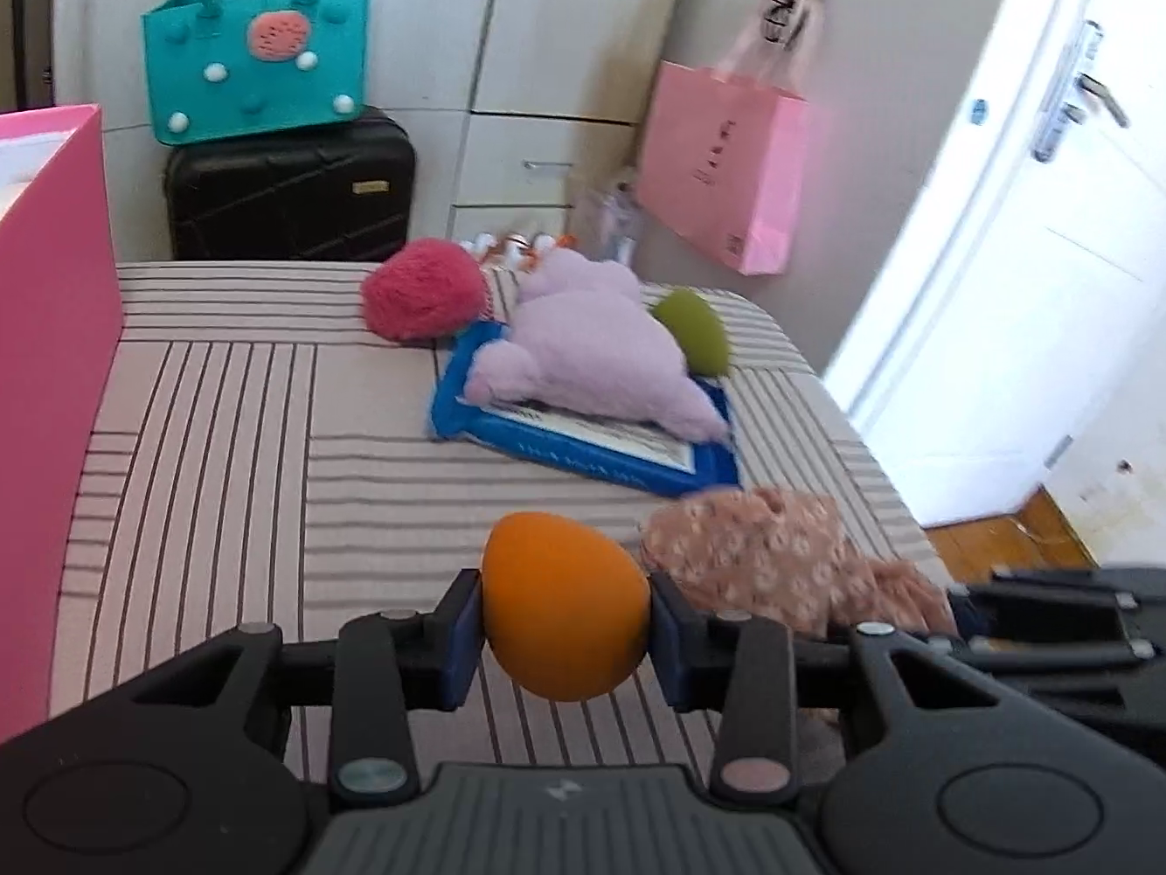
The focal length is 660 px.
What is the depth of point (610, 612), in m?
0.134
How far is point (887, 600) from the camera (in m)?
0.181
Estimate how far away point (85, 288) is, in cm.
19.9
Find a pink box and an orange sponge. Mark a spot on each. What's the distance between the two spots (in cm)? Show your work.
Pink box: at (24, 406), depth ≈ 14.6 cm
Orange sponge: at (563, 592), depth ≈ 13.5 cm
Difference in the image plane ≈ 16.6 cm
Depth difference = 14.6 − 13.5 = 1.1 cm
Distance = √(difference in the image plane² + depth difference²) = √(16.6² + 1.1²) = 16.6 cm
